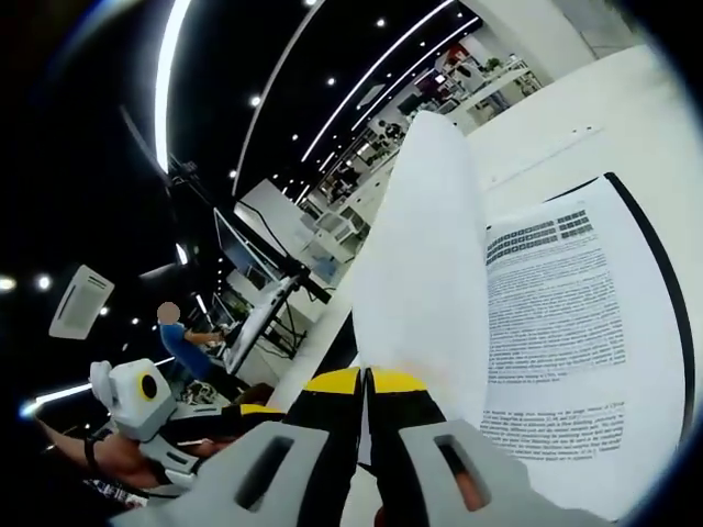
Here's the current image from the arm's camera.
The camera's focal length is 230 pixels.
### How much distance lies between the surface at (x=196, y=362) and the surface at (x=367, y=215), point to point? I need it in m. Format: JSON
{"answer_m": 2.54}

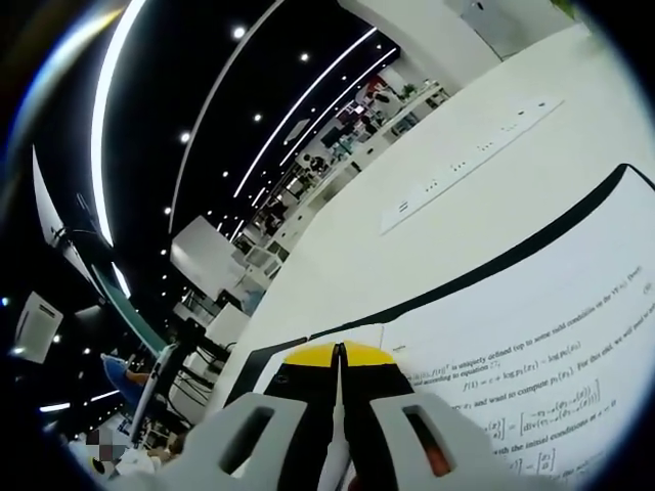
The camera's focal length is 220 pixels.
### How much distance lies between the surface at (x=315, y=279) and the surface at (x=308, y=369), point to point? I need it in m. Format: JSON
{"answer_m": 0.26}

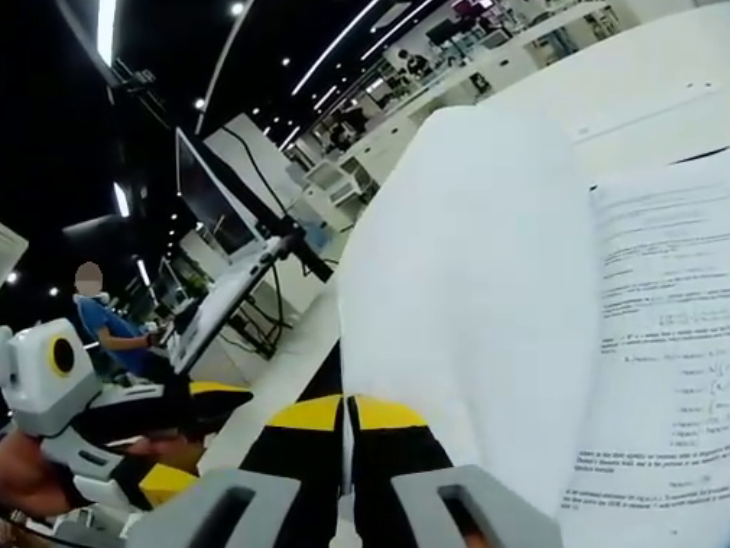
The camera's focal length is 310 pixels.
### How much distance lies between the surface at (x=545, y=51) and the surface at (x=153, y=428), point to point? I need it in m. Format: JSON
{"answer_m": 4.98}

